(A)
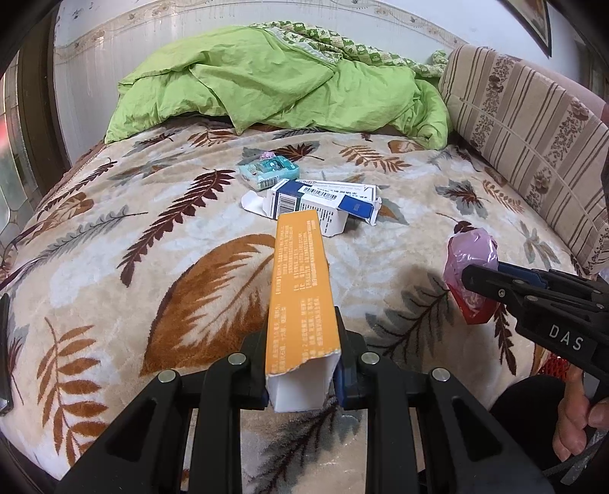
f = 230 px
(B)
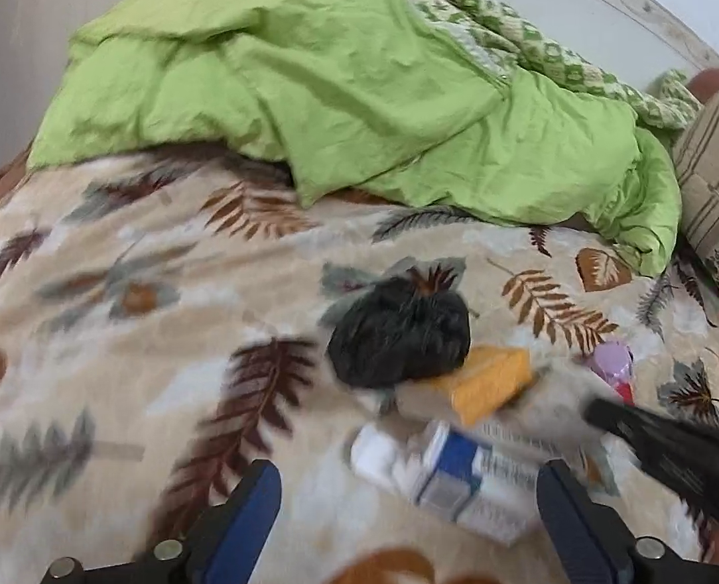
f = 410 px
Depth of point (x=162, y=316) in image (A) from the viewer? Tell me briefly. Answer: Maybe 15.0 cm.
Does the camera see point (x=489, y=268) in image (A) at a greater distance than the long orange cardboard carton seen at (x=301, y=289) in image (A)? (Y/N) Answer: Y
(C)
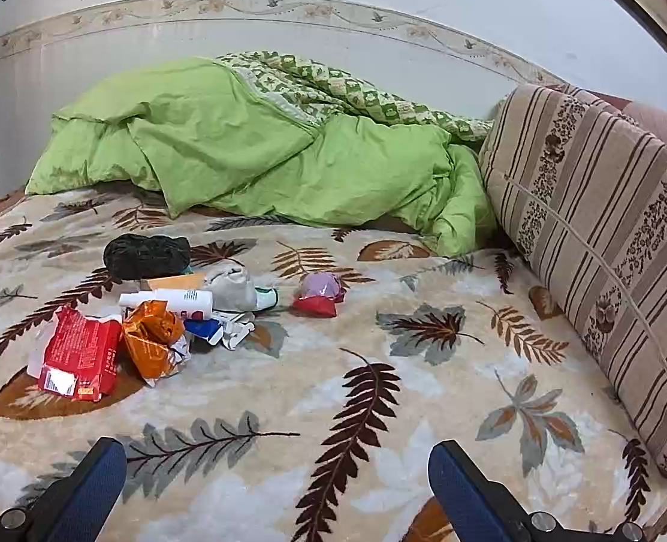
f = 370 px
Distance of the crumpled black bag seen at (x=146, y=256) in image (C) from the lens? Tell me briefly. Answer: 37.6 cm.
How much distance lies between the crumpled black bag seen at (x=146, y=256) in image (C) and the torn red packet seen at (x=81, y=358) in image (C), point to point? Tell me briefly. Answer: Around 14.5 cm.
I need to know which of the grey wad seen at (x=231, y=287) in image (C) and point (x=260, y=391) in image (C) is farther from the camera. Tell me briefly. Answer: It would be the grey wad seen at (x=231, y=287) in image (C).
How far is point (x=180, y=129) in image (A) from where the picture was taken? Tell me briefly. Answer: Somewhere near 48.5 cm.
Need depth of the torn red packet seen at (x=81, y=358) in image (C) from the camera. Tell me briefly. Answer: It's 26.7 cm away.
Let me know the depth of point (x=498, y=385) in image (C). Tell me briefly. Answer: It's roughly 39.3 cm from the lens.
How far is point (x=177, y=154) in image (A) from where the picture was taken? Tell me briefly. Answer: Roughly 38.4 cm.
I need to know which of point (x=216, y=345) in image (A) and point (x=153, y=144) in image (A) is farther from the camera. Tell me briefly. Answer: The more distant is point (x=153, y=144) in image (A).
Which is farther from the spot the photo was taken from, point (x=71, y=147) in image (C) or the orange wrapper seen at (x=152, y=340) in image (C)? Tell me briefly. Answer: The more distant is point (x=71, y=147) in image (C).
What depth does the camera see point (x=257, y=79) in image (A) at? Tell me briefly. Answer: It's roughly 43.4 cm from the lens.
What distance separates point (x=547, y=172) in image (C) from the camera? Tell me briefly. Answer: Maybe 60.3 cm.
